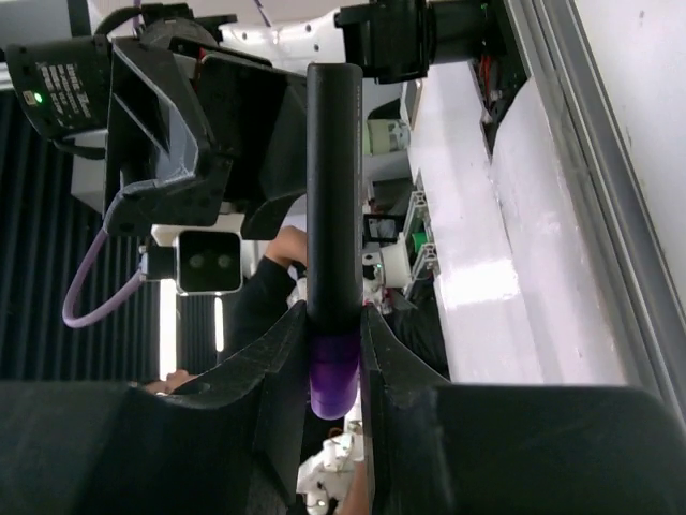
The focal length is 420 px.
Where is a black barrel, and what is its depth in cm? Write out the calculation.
Position in the image: (334, 85)
Opposite edges: (307, 199), (359, 199)
Apparent size = 359 - 307 = 52 px
Physical size: about 1.4 cm
Depth = focal length * physical size / apparent size = 420 * 1.4 / 52 = 11.3 cm
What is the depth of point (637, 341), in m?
0.279
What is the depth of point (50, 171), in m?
2.859
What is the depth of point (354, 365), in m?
0.088
